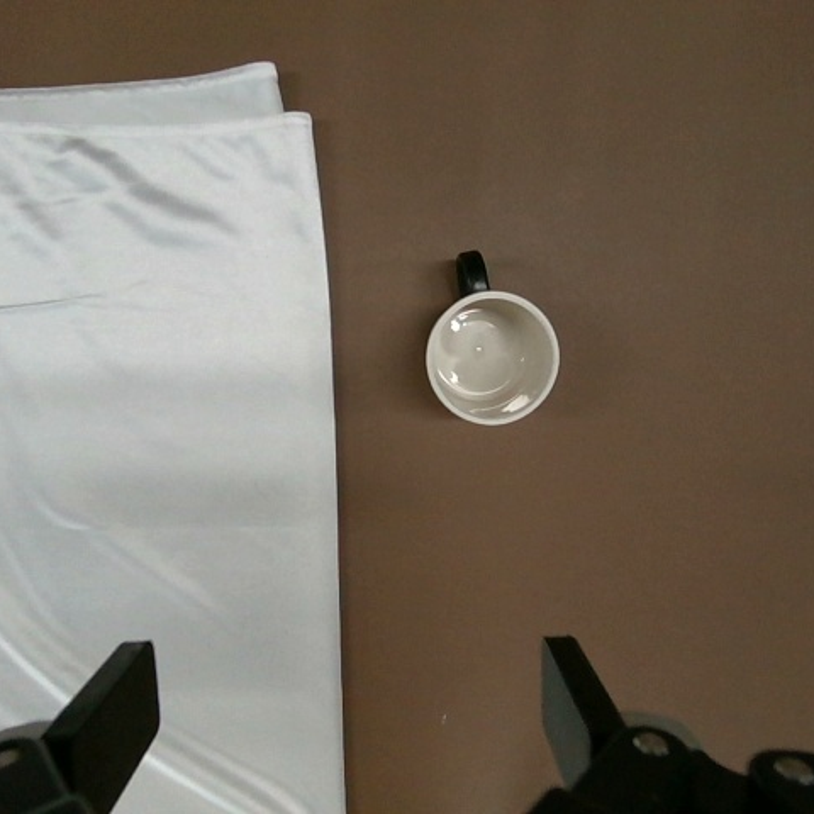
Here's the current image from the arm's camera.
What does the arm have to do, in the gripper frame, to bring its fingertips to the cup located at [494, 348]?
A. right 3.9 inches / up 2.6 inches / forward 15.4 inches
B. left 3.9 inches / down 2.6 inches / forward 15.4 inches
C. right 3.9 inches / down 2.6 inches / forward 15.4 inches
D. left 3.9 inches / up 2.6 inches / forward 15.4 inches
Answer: A.
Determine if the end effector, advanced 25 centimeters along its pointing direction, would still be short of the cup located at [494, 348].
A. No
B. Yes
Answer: B.
